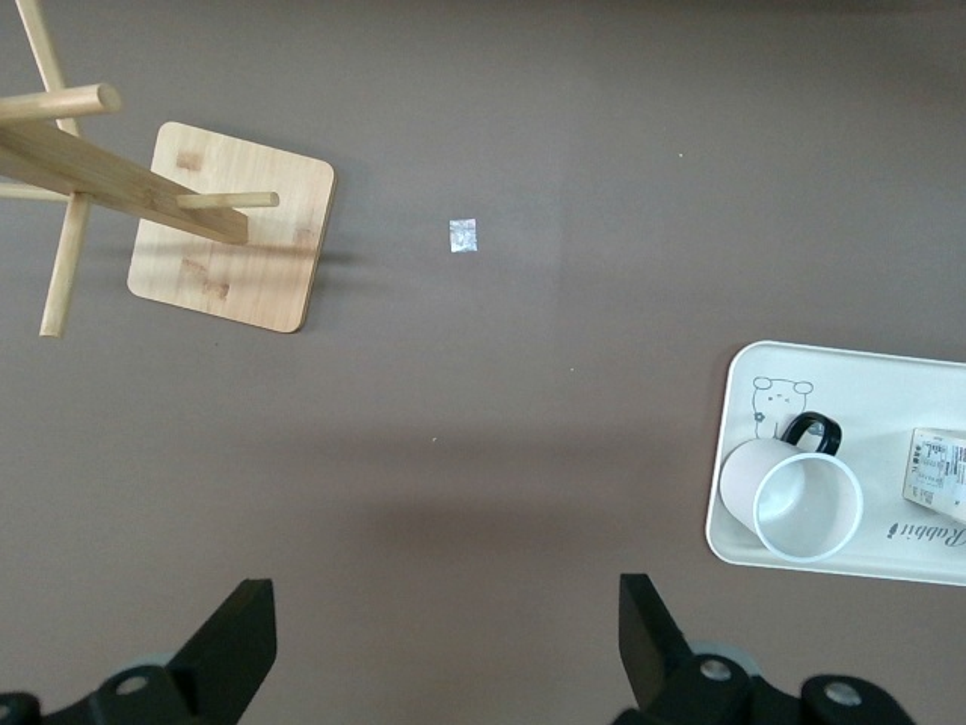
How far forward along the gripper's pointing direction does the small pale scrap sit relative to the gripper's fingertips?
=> About 0.397 m.
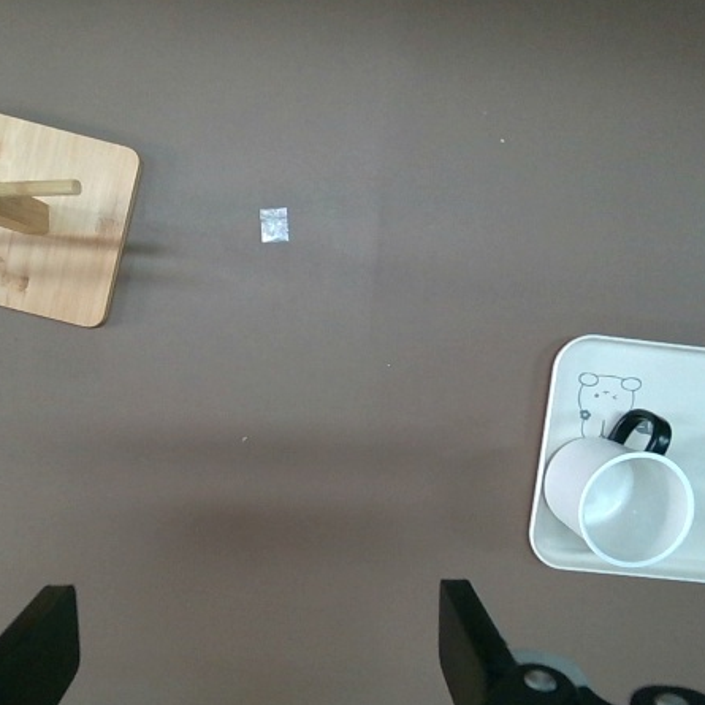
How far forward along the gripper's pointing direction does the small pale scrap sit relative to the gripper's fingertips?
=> About 0.398 m.
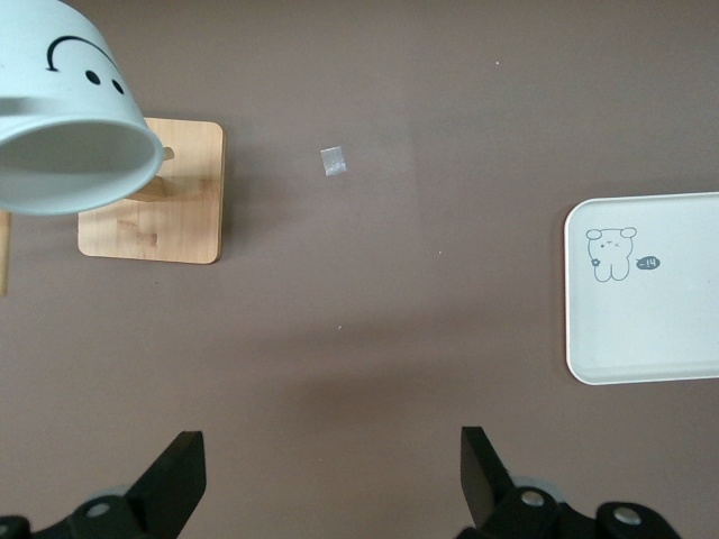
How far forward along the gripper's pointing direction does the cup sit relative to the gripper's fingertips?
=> About 0.116 m.
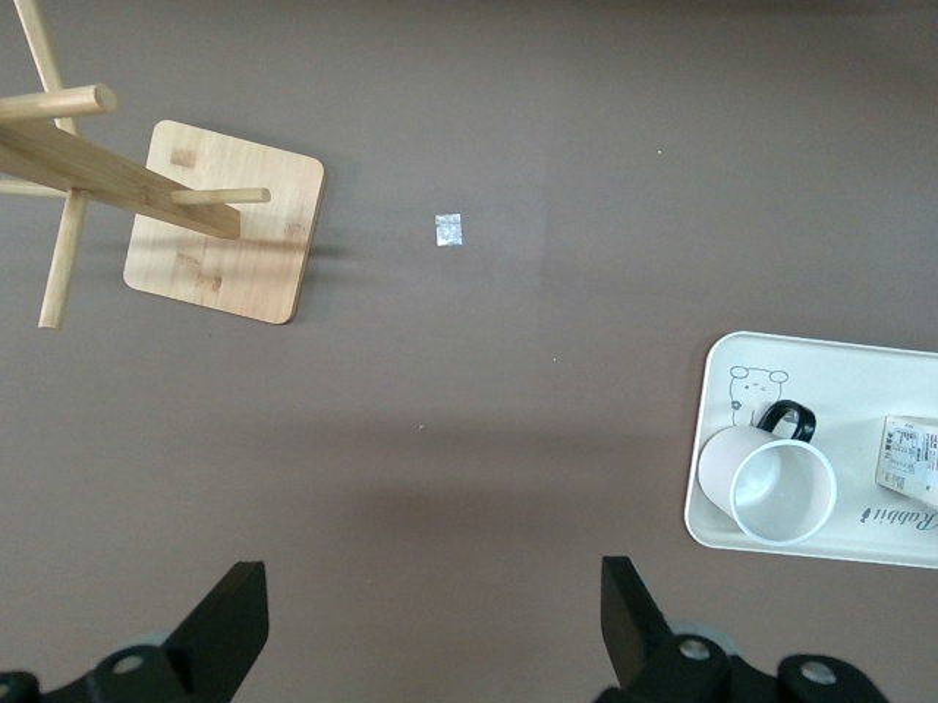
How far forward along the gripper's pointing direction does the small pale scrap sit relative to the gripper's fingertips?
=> About 0.398 m.
